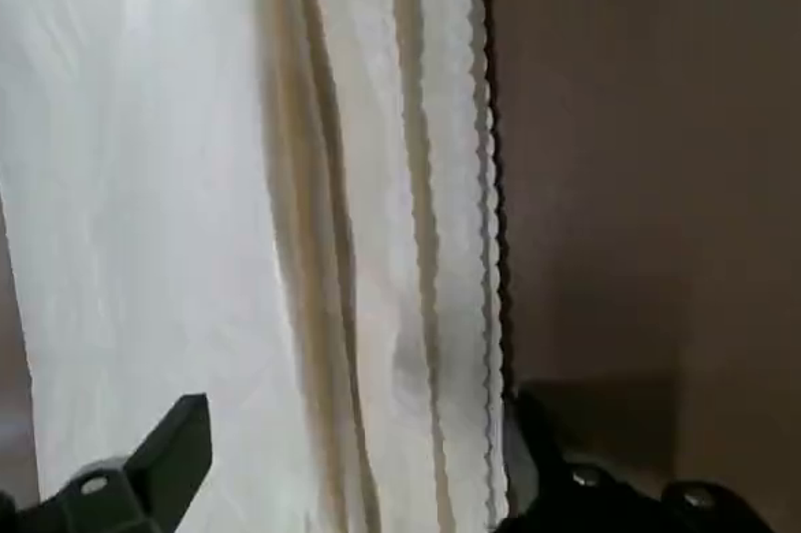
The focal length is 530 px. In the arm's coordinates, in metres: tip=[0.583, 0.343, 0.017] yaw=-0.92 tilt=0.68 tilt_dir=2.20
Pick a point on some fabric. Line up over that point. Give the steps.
Fabric: at (233, 71)
Spot straight below the gripper: (389, 384)
Offset right in the image ~ -0.067 m
Offset up in the image ~ 0.103 m
Image right, in the arm's axes = (cos(yaw), sin(yaw)) = (cos(-0.92), sin(-0.92)) = (0.606, -0.796)
Image up, in the arm's axes = (-sin(yaw), cos(yaw)) = (0.796, 0.606)
Move = offset right * image right + offset up * image up = -0.067 * (0.606, -0.796) + 0.103 * (0.796, 0.606) = (0.041, 0.116) m
Goal = tip + move = (0.583, 0.343) + (0.041, 0.116) = (0.624, 0.459) m
Length of the move = sqrt(0.041**2 + 0.116**2) = 0.123 m
Already lined up (within 0.02 m)? 0.123 >= 0.02, so no
